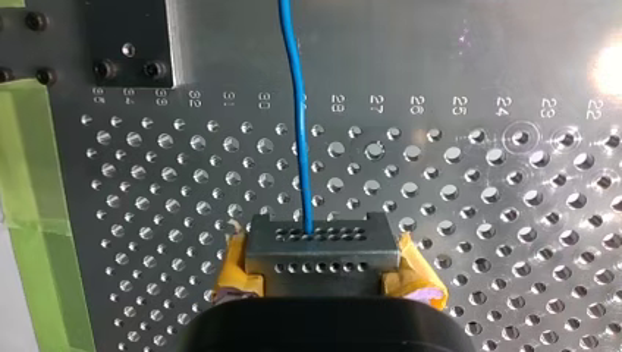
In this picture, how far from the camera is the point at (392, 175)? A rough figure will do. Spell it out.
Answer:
Twenty-three centimetres
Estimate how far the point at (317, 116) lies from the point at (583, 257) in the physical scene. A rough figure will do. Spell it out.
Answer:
Fifteen centimetres
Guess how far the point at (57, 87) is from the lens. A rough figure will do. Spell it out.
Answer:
Twenty-six centimetres
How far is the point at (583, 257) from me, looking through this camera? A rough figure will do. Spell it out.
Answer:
Twenty-three centimetres
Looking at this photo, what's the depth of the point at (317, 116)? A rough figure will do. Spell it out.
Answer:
Twenty-three centimetres
